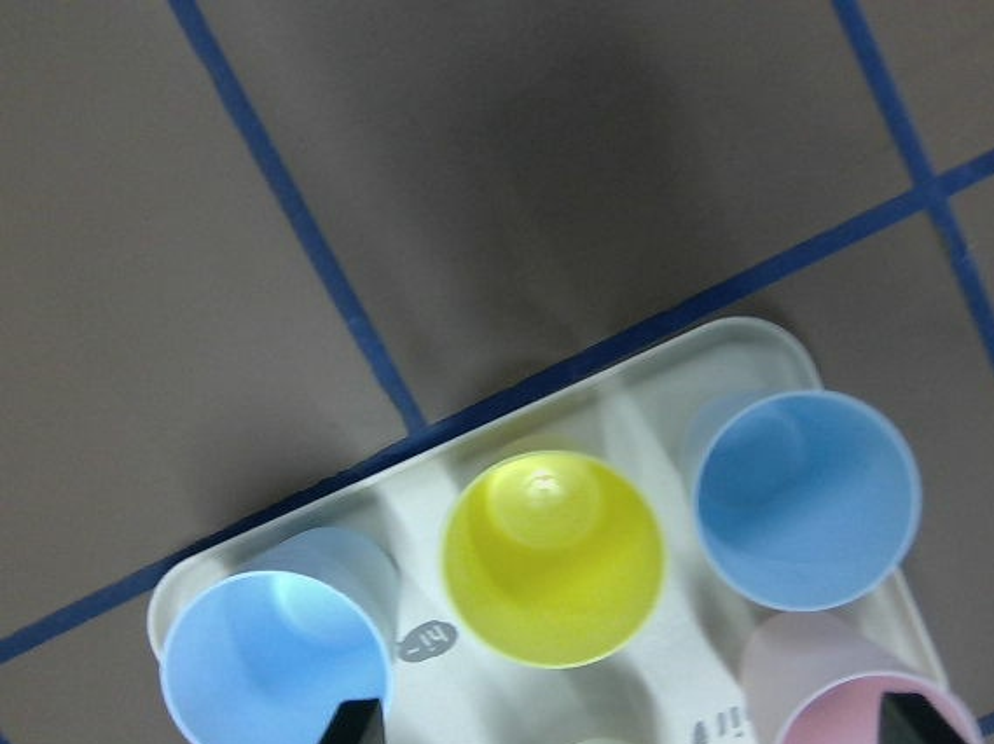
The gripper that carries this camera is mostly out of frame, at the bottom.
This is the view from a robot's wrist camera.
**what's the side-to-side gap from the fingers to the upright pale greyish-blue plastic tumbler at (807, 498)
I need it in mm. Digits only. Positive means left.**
-82

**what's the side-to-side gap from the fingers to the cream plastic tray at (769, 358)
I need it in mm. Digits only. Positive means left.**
-73

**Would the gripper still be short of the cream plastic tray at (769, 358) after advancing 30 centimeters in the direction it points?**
No

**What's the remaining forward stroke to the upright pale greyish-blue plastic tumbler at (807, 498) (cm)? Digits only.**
16.1

